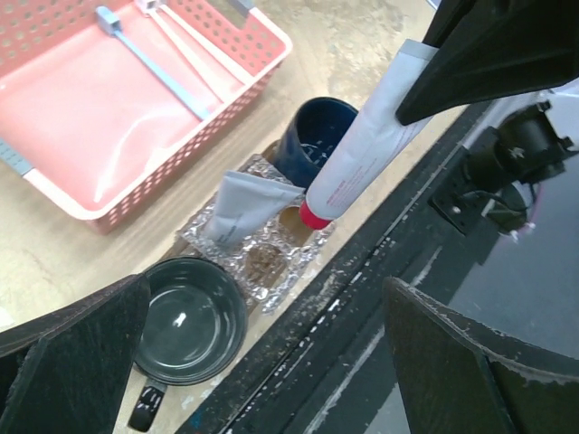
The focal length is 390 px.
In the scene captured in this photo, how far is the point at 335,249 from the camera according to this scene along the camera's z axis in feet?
1.53

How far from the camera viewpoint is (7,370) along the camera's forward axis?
0.231ft

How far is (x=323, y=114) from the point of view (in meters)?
0.40

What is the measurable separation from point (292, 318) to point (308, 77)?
12.77 inches

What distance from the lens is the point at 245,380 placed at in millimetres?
389

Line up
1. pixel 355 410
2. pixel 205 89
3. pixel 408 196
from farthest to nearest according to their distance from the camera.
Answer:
pixel 408 196, pixel 205 89, pixel 355 410

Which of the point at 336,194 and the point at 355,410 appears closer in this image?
the point at 336,194

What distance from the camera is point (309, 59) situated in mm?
549

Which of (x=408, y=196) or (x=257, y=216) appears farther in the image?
(x=408, y=196)

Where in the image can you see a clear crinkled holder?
[266, 262]

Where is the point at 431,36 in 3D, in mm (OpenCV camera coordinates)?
(66, -84, 182)

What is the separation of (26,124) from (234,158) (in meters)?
0.22

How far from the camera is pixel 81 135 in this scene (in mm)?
404

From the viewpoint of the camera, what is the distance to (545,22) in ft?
0.51

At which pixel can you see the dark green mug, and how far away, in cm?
(185,321), 35.0 cm

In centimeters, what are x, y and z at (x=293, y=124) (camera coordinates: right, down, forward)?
(0.4, -8.6, 36.1)

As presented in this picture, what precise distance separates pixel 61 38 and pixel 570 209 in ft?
2.45

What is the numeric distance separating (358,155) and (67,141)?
320 millimetres

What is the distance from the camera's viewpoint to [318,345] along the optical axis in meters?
0.42
